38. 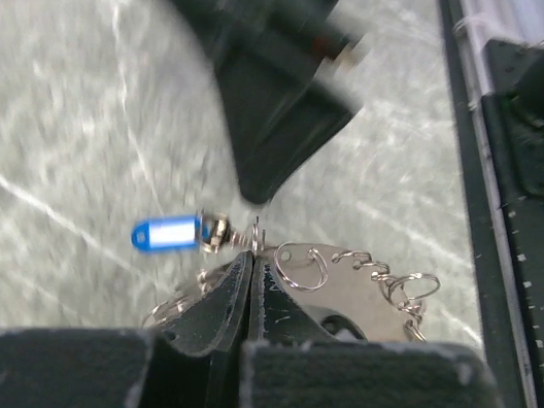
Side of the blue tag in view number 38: left.
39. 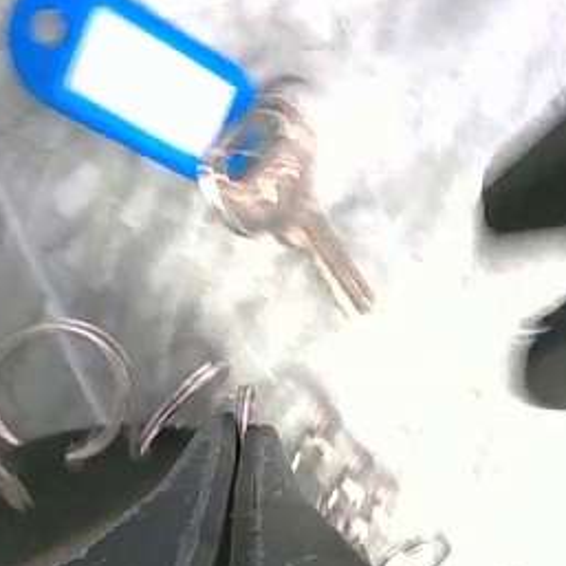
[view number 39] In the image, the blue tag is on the left.
